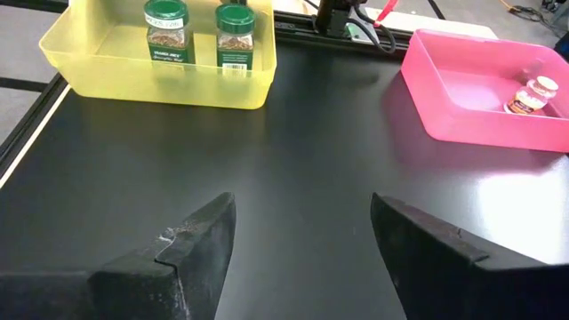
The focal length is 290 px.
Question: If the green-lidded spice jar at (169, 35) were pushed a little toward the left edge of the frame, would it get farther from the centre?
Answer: Yes.

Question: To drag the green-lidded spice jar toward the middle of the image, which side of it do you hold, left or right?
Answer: Right.

